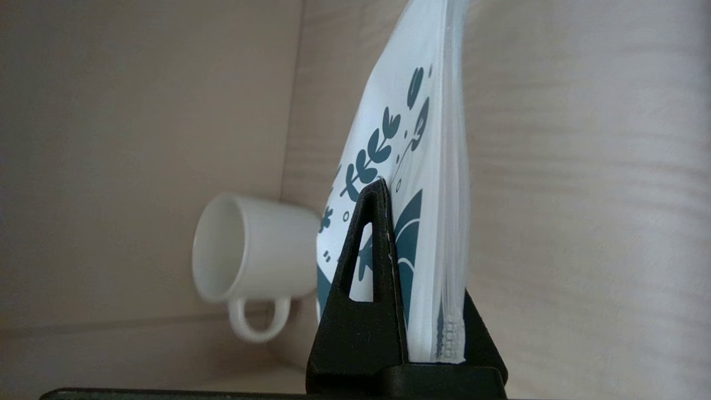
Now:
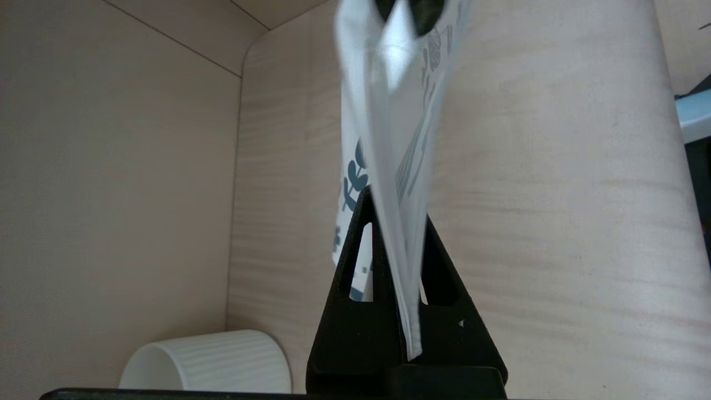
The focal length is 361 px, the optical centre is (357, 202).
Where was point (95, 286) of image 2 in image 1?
[181, 152]
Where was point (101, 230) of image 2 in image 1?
[186, 108]
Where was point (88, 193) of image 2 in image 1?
[178, 76]
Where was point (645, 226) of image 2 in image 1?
[658, 87]
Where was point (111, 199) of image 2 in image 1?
[194, 85]
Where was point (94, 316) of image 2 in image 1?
[180, 175]
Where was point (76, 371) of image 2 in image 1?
[167, 213]
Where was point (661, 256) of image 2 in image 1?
[670, 114]
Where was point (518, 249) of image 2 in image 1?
[537, 119]
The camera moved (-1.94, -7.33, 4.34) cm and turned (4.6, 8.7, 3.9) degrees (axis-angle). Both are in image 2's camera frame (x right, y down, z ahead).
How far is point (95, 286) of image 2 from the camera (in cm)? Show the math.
Same point in image 1: (181, 152)
Lens distortion: small
Without the rotation = (181, 152) rotated by (-4.6, -8.7, -3.9) degrees = (106, 193)
Parallax in y = 193 - 286 = -93 px
Pixels from centre = 193 - 202 = -9 px
Depth = (focal length · move down - pixels from centre · move ahead) / parallax = (361 · (-7.33) - (-9) · 4.34) / (-93) = (-2646.13 - (-39.06)) / (-93) = -2607.07 / (-93) = 28.0 cm
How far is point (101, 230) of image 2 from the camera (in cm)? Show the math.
Same point in image 1: (186, 108)
Lens distortion: small
Without the rotation = (186, 108) rotated by (-4.6, -8.7, -3.9) degrees = (111, 146)
Parallax in y = 146 - 230 = -84 px
Pixels from centre = 146 - 202 = -56 px
Depth = (focal length · move down - pixels from centre · move ahead) / parallax = (361 · (-7.33) - (-56) · 4.34) / (-84) = (-2646.13 - (-243.04)) / (-84) = -2403.09 / (-84) = 28.6 cm
